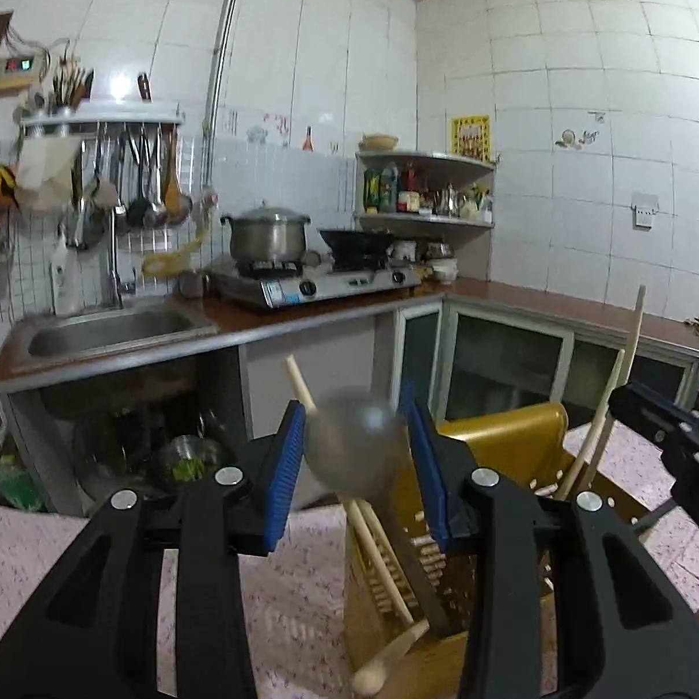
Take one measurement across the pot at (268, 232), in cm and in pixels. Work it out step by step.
True span ≈ 22.6 cm
Edges: (231, 234), (304, 230)
Span in the image = √((304 - 231)² + (234 - 230)²) = 73 px
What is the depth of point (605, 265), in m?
1.39
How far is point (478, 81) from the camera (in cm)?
162.4
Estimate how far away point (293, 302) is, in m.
0.96
